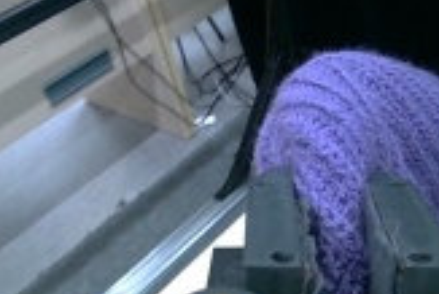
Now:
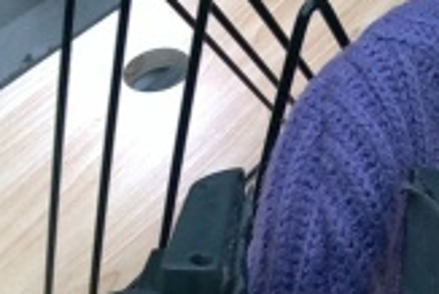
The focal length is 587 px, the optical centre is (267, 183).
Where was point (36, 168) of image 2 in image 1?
out of view
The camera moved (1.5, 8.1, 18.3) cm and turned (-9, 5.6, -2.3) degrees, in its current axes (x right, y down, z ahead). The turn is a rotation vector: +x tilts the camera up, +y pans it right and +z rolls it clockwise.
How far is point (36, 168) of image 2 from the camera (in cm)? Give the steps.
Match in image 1: out of view, so can't triangulate
Depth ≈ 36.4 cm
